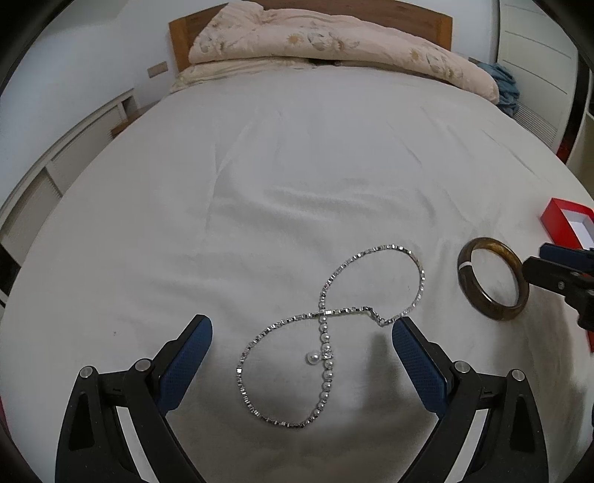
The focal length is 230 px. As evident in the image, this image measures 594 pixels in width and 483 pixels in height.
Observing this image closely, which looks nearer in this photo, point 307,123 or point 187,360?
point 187,360

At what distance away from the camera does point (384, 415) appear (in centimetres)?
9.7

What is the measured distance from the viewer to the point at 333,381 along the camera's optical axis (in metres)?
0.113

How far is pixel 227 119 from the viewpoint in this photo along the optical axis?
365mm

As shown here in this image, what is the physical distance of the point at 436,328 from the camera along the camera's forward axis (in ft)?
0.407

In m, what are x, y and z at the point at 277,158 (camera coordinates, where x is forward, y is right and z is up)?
(0.250, -0.029, 0.110)

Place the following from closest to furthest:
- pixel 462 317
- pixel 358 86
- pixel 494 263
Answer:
pixel 462 317
pixel 494 263
pixel 358 86

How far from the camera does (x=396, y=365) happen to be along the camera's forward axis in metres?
0.115

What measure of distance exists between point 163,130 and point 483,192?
2.007 feet

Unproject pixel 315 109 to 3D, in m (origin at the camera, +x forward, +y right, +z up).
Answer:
(0.362, 0.024, 0.263)

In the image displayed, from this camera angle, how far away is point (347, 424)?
0.317 feet

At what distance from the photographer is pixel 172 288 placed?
0.507ft

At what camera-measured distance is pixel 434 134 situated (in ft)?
0.976

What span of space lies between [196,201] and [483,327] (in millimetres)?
278

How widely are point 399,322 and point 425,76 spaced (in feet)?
4.004

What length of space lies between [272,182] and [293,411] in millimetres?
197

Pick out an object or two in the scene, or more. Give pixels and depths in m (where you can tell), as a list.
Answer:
- white bed (297, 167): 0.234 m
- silver necklace (327, 334)
